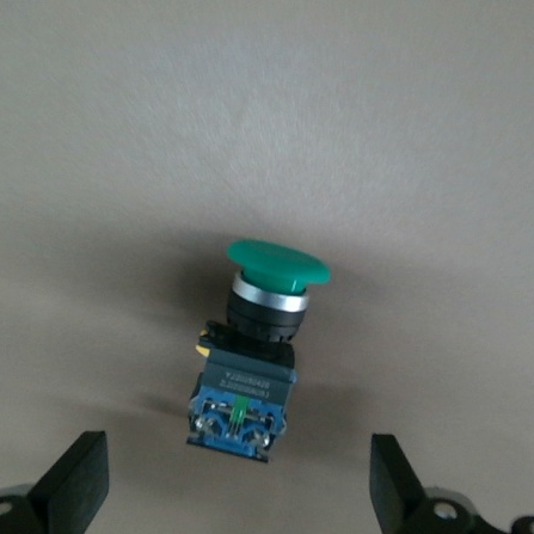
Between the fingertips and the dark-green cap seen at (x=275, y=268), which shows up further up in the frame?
the dark-green cap seen at (x=275, y=268)

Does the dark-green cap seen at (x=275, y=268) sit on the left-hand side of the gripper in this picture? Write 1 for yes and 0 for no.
0

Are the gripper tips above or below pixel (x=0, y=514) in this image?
above

